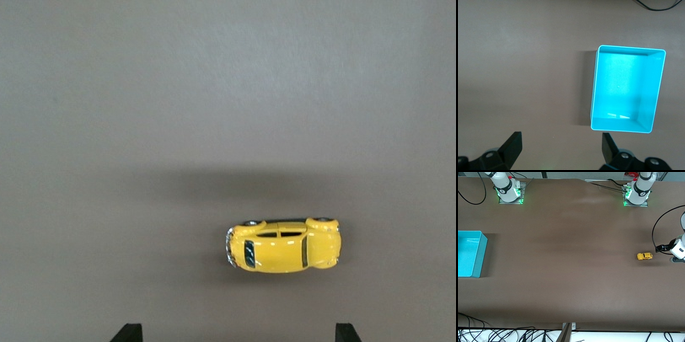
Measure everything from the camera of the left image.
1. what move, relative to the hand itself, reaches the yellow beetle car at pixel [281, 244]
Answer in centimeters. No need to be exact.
right by 3 centimeters, up by 2 centimeters, forward by 13 centimeters
